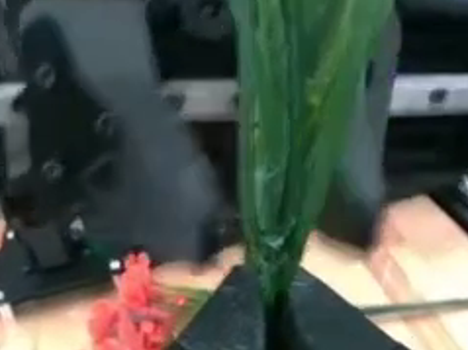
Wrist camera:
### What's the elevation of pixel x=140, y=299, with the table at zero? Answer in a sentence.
Its height is 3.6 cm.

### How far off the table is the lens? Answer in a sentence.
The camera is at 32.4 cm.

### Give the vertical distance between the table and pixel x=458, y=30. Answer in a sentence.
It's 27.1 cm up.

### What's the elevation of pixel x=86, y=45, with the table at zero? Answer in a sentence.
Its height is 29.3 cm.

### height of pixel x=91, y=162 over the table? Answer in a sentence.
Its height is 26.4 cm.

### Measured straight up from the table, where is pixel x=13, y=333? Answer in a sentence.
Its height is 0.0 cm.

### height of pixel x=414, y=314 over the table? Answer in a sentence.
It's 0.0 cm up.

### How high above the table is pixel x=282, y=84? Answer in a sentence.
Its height is 29.4 cm.

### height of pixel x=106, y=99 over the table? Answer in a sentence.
Its height is 28.1 cm.

